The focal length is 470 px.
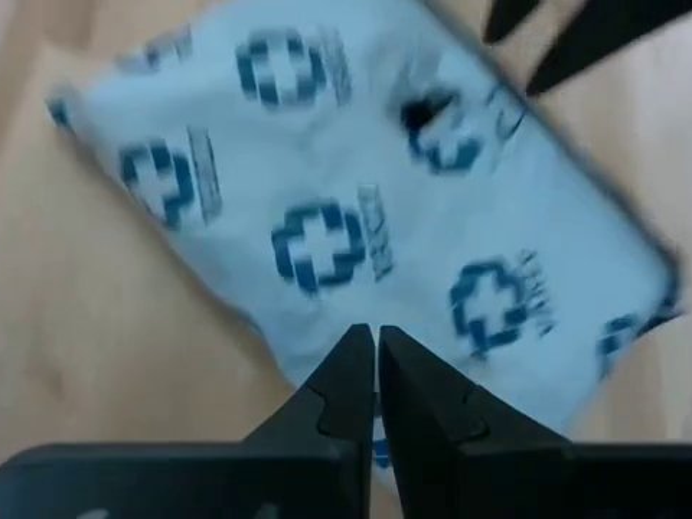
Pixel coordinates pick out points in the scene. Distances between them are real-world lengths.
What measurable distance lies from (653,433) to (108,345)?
0.756 ft

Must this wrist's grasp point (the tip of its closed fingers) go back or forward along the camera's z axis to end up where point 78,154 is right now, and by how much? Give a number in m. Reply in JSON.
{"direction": "forward", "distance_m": 0.065}

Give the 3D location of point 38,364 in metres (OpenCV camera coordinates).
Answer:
(-0.101, 0.034, 0.149)

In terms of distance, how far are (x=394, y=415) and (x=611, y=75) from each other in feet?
0.858

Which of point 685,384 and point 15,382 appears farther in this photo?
point 685,384

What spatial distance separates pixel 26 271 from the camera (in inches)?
6.18

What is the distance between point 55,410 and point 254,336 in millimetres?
69

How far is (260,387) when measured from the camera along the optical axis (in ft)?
0.557

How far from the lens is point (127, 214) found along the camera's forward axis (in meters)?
0.174

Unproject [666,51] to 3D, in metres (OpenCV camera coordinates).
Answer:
(0.197, -0.128, 0.291)

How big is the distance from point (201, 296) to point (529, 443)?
139mm

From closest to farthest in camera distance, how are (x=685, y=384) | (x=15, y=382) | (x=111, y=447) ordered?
(x=111, y=447) → (x=15, y=382) → (x=685, y=384)

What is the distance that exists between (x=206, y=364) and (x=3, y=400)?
0.063m

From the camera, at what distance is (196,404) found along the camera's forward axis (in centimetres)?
16.1

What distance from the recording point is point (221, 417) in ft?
0.532

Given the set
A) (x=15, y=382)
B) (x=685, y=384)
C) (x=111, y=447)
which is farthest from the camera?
(x=685, y=384)

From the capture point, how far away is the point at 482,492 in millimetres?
50

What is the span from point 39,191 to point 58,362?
2.50 inches

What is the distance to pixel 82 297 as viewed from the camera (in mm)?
160

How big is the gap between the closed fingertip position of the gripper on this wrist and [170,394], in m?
0.088

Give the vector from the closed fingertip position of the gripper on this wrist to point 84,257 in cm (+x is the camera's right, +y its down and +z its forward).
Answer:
(-10.2, -2.1, 5.5)

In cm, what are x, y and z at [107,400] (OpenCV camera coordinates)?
(-8.0, 4.7, 15.2)

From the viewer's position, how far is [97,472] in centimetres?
3.4

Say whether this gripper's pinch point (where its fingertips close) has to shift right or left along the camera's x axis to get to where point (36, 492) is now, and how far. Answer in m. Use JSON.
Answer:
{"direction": "left", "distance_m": 0.031}

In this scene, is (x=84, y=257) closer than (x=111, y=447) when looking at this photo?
No

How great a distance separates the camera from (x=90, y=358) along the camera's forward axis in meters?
0.155
